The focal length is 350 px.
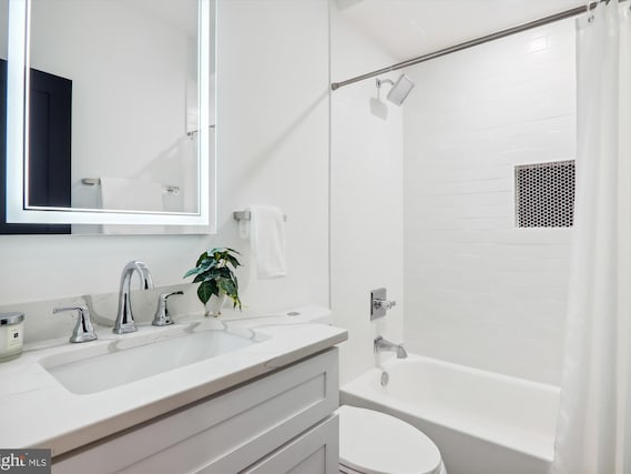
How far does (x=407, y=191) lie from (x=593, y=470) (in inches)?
68.0

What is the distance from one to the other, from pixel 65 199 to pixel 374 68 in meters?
1.88

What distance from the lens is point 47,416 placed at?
1.79ft

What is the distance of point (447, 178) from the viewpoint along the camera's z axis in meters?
2.28

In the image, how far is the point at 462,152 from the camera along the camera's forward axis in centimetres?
221

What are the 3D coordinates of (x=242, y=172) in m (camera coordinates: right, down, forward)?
(-0.29, -0.25, 1.40)

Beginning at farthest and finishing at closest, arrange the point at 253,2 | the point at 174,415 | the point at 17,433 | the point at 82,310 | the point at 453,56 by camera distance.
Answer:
1. the point at 453,56
2. the point at 253,2
3. the point at 82,310
4. the point at 174,415
5. the point at 17,433

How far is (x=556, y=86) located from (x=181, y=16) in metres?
1.90

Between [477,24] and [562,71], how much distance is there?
1.79ft

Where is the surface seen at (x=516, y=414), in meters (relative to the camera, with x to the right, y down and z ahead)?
(1.12, 0.98, 1.92)

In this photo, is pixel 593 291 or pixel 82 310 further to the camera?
pixel 593 291

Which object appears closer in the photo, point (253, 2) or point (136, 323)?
point (136, 323)

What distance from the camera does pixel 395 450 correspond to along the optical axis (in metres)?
1.32

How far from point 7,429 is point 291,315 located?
36.6 inches

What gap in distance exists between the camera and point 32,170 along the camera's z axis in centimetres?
92

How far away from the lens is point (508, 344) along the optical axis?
80.7 inches

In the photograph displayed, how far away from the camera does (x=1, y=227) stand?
86cm

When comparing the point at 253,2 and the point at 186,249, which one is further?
the point at 253,2

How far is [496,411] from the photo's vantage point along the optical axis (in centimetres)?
198

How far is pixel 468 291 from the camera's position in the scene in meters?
2.19

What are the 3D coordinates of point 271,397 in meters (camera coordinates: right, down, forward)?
(-0.10, 0.37, 0.81)

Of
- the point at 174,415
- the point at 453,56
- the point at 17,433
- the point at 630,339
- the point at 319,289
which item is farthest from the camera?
the point at 453,56

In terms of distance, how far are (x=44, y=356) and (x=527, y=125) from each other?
234cm
